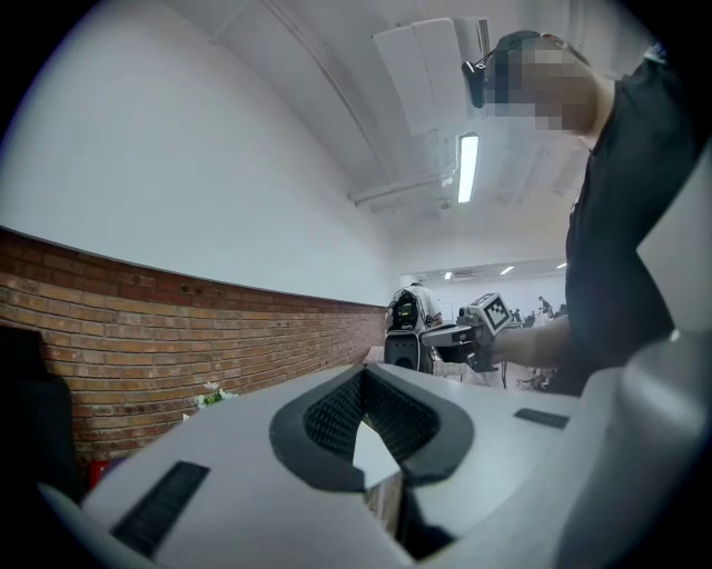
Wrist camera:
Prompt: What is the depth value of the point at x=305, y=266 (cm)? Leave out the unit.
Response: 129.4

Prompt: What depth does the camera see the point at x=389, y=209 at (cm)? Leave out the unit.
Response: 289.0

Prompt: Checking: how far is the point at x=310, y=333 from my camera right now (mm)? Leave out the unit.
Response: 1465

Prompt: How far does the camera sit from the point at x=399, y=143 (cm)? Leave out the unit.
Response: 165.9

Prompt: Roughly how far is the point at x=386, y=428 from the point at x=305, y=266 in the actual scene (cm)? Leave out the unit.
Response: 131.4

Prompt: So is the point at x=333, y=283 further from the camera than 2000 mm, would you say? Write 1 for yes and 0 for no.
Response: 0

